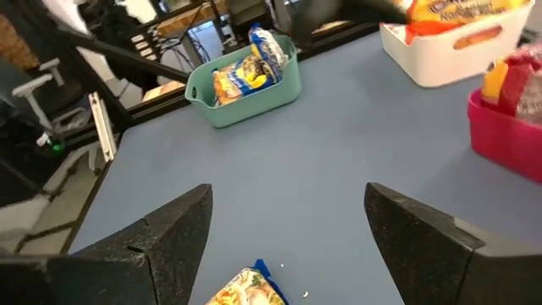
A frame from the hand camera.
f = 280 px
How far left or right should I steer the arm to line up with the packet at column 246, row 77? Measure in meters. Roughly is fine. Roughly 0.05 meters to the left.
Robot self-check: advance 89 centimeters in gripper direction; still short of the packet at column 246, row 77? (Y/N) N
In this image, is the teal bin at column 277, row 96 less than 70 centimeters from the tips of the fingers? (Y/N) Y
